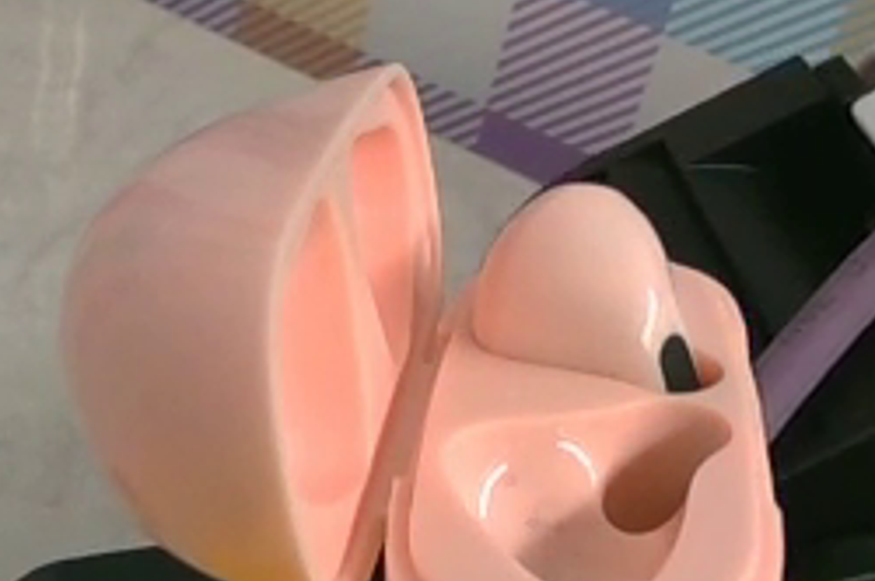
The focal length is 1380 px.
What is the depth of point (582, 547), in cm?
7.6
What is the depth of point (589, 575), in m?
0.074
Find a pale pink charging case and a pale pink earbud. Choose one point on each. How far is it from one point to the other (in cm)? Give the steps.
Pale pink charging case: at (285, 404), depth: about 6.5 cm
Pale pink earbud: at (572, 288), depth: about 8.3 cm
Difference in the image plane: about 1.4 cm
Depth difference = 8.3 - 6.5 = 1.8 cm
Straight-line distance = sqrt(difference in the image plane^2 + depth difference^2) = sqrt(1.4^2 + 1.8^2) = 2.3 cm
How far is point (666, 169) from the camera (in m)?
0.194
